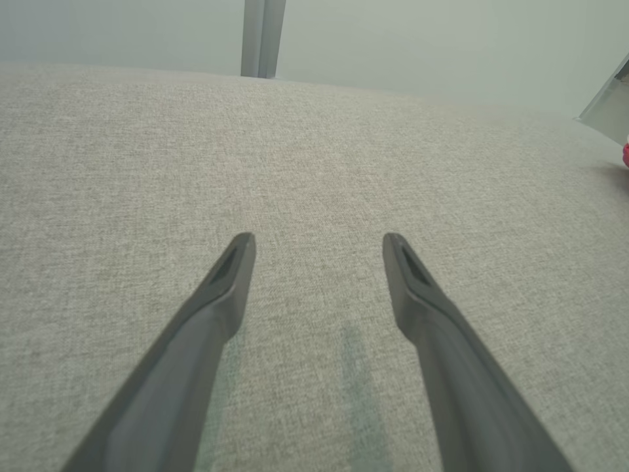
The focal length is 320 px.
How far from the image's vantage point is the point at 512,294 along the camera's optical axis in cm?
16.6

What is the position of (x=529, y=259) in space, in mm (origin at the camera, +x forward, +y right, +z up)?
(189, 127, -14)

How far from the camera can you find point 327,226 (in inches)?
6.50

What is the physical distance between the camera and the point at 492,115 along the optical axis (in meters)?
0.36

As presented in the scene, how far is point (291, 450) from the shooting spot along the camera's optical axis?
0.10 m

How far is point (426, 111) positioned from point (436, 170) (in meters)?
0.12

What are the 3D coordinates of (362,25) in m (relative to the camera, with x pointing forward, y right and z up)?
(0.571, 0.088, 0.385)

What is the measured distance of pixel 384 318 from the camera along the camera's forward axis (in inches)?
5.40

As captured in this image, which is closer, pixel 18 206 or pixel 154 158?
pixel 18 206

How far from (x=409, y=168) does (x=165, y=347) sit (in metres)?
0.20

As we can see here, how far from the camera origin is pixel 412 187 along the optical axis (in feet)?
0.69

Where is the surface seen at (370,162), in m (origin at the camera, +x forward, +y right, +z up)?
(0.218, 0.039, 0.050)

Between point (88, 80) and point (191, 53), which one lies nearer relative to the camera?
point (88, 80)

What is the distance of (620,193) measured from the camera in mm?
297

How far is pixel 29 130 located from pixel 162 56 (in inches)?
16.81

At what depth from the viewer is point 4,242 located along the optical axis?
4.68 inches

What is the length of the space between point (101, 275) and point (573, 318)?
22.3cm

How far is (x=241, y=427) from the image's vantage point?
3.94 inches

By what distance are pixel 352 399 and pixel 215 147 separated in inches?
6.03

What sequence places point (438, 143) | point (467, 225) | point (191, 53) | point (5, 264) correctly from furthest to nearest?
1. point (191, 53)
2. point (438, 143)
3. point (467, 225)
4. point (5, 264)

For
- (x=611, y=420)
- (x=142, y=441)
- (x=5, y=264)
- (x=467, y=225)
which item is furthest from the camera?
(x=467, y=225)

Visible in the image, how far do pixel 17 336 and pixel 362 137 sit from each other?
0.22 meters

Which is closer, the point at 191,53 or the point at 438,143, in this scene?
the point at 438,143
